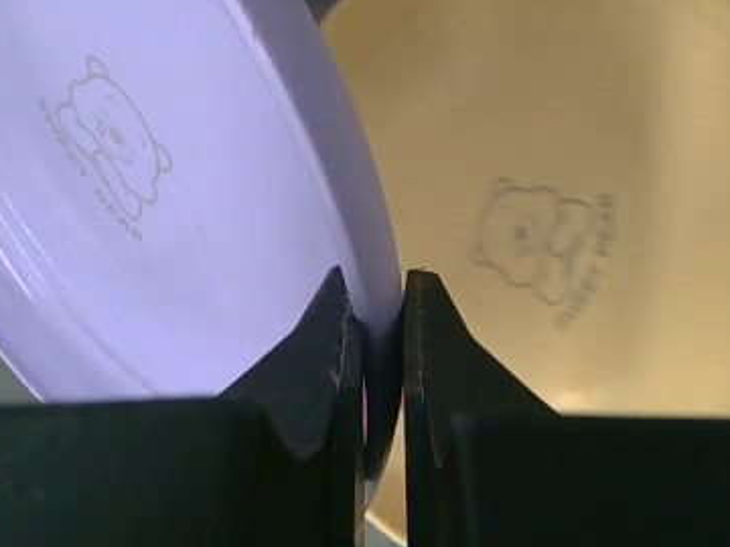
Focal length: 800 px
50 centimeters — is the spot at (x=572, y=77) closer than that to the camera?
Yes
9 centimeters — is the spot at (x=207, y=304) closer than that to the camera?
No
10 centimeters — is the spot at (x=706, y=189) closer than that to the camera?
No
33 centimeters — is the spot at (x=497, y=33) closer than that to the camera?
Yes
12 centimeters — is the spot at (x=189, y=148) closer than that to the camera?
No
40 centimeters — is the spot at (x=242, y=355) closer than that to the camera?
Yes
